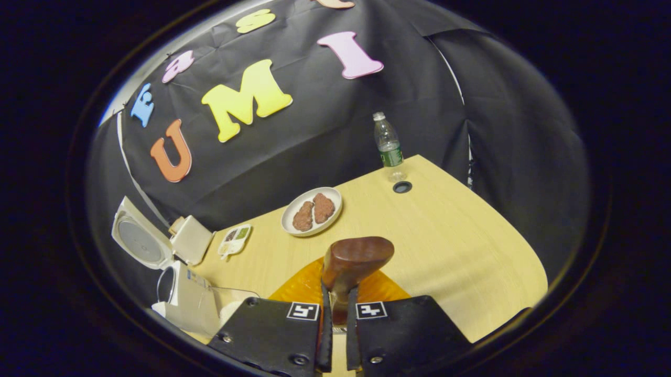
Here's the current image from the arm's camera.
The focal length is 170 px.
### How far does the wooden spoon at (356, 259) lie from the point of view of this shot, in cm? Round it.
7 centimeters.

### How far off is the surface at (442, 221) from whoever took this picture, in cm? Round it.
30 centimeters.

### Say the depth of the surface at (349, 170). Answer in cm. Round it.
68 centimeters.

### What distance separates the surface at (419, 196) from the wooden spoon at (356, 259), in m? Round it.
0.37 meters.

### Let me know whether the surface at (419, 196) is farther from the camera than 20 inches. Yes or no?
No.

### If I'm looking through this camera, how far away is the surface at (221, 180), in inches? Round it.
25 inches.

